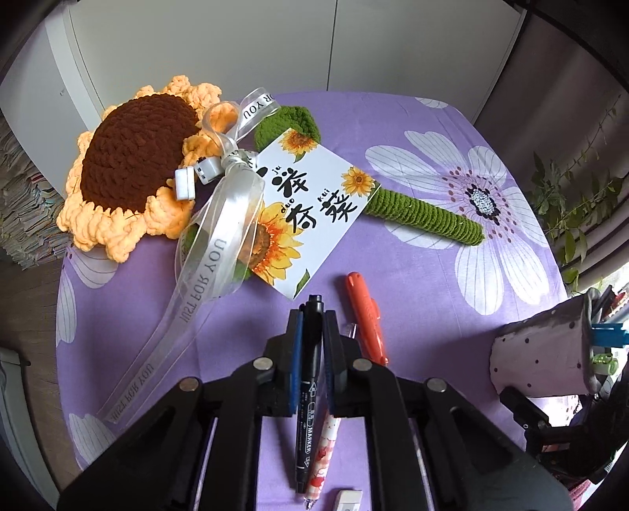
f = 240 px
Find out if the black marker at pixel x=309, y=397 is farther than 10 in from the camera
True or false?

False

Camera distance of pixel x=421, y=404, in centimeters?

6.4

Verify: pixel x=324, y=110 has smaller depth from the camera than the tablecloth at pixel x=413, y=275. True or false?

False

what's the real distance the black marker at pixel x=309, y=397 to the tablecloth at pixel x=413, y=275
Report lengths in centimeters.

12.1

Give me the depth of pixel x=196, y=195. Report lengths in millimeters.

164

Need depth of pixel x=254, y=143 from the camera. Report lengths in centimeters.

18.3

